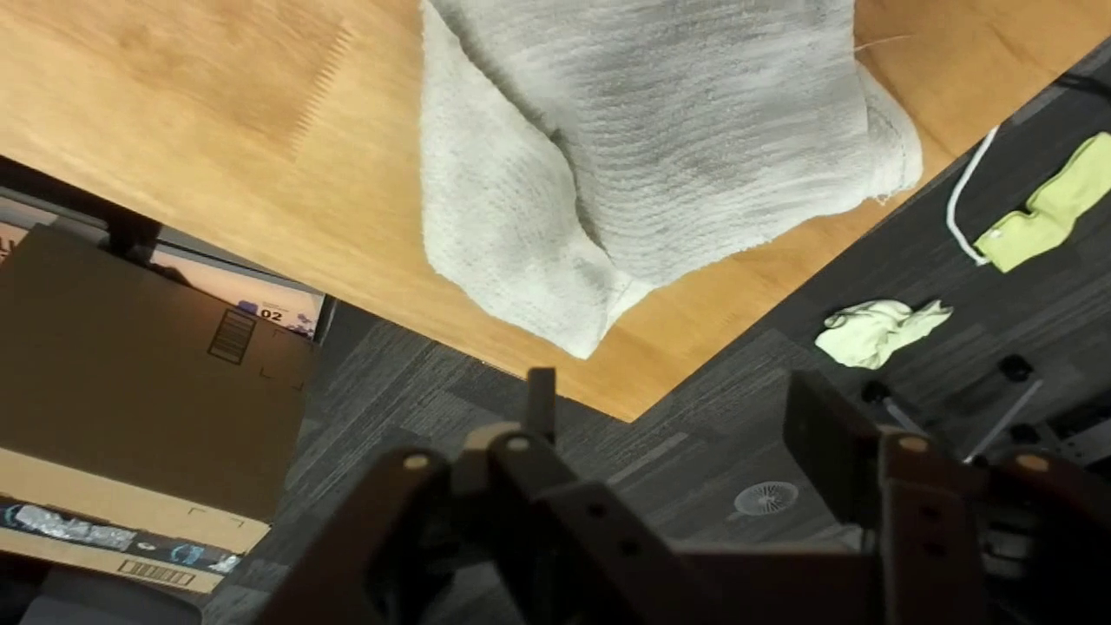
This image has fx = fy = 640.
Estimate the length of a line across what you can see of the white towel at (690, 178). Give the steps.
Actual size ~ 23.3 cm
Opposite edges: (422, 178), (917, 178)
Size in the image = 917 - 422 = 495 px
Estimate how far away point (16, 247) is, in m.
0.678
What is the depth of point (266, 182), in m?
0.314
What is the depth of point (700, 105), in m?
0.259
